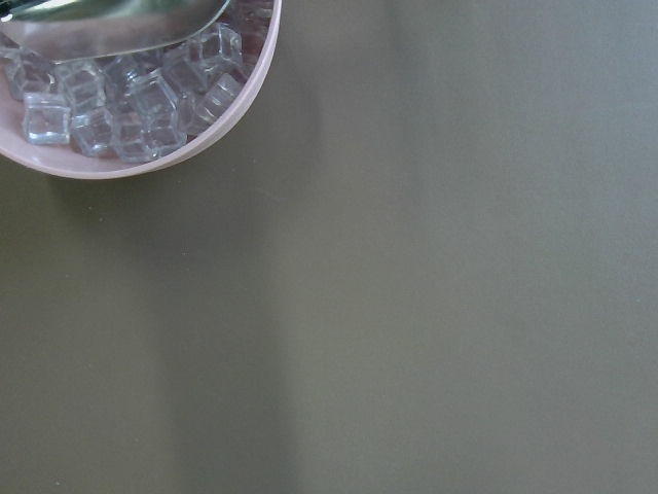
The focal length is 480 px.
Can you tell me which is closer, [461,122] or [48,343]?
[461,122]

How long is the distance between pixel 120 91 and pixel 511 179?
262 mm

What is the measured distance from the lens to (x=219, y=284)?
0.35 m

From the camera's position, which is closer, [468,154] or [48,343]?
[468,154]

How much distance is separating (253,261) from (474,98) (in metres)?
0.20

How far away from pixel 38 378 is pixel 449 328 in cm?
30.8

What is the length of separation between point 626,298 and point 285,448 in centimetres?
26.5

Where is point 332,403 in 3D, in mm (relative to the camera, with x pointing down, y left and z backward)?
(115, -2, -345)

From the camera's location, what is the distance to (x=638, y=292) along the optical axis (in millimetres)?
330

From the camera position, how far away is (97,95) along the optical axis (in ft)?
0.94

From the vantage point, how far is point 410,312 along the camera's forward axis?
13.39 inches

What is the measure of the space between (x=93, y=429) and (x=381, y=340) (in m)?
0.23

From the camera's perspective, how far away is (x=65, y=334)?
355mm

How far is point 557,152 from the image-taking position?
33.0 cm

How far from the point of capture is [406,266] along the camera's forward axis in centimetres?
33.9

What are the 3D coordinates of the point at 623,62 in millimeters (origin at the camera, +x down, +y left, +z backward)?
(-126, -202, -326)

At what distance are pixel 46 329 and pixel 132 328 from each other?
6.6 centimetres

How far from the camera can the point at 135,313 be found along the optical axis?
0.35m

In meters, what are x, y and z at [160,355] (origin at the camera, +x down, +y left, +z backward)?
(0.081, 0.125, -0.351)

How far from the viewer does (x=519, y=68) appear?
12.99 inches
